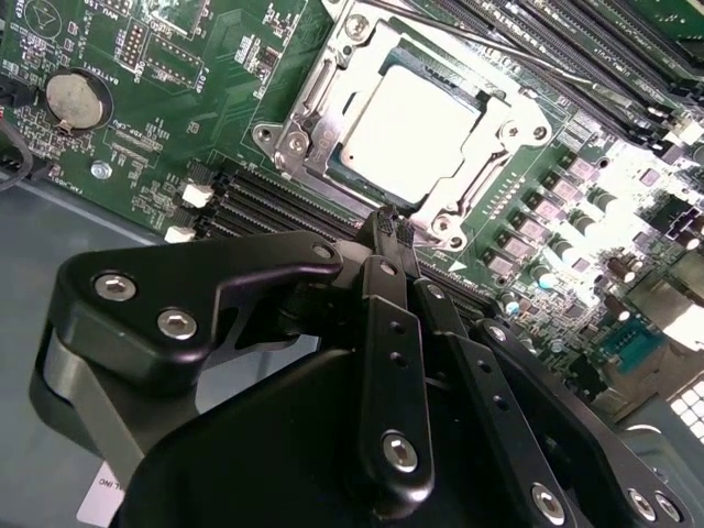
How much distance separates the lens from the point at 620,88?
0.533 ft

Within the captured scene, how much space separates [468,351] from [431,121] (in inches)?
3.86

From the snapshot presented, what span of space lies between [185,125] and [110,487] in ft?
0.414

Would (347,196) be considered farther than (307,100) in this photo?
Yes

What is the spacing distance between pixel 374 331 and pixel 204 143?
0.123 metres

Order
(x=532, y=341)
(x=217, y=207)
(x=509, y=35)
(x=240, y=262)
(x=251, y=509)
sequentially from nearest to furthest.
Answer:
(x=251, y=509)
(x=240, y=262)
(x=509, y=35)
(x=217, y=207)
(x=532, y=341)

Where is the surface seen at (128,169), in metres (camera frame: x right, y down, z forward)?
(-0.092, -0.037, 0.178)

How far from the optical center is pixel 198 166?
16.0 cm

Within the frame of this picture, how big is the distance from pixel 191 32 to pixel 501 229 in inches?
5.76

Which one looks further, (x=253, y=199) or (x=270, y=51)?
(x=253, y=199)

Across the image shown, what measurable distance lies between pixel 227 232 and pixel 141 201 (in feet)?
0.125

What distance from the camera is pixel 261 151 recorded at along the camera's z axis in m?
0.176

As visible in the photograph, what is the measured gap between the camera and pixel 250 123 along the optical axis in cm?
17.0

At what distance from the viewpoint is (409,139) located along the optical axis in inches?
6.53

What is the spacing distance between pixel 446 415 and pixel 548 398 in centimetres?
3.0

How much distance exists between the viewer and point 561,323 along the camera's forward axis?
0.219 m

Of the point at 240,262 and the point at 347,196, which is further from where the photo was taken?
the point at 347,196

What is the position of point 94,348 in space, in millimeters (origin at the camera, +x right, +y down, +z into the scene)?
(-40, 14, 68)

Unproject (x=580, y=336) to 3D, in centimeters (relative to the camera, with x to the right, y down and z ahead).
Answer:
(11.9, 3.9, 22.3)

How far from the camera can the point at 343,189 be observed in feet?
0.587

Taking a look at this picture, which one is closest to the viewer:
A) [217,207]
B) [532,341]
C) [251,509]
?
[251,509]

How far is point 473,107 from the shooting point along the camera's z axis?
6.43 inches

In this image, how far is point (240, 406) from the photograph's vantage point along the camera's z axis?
0.068 metres
